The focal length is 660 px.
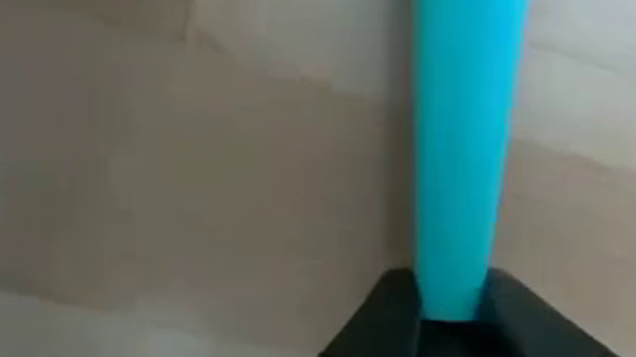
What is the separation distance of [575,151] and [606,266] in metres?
0.02

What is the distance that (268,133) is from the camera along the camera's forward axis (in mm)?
102

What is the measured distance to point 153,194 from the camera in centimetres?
10.4

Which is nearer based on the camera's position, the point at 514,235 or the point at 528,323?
the point at 528,323

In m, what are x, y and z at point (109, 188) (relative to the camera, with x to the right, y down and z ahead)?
(-0.031, 0.002, 0.104)

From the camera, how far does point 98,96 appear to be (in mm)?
102

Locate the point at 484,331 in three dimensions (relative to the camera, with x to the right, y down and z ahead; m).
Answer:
(0.024, 0.022, 0.092)

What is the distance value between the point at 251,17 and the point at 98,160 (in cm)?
3.1

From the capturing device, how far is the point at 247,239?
105mm

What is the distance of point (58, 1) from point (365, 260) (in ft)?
0.19

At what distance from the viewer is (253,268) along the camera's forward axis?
0.347 feet

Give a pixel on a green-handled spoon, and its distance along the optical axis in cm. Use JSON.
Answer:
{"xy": [463, 56], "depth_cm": 8.8}

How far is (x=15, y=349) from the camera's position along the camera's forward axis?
0.355ft

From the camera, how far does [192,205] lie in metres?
0.10

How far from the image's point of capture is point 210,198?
10.4 centimetres

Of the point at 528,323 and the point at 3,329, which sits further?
the point at 3,329

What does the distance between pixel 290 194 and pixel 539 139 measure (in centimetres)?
4.0
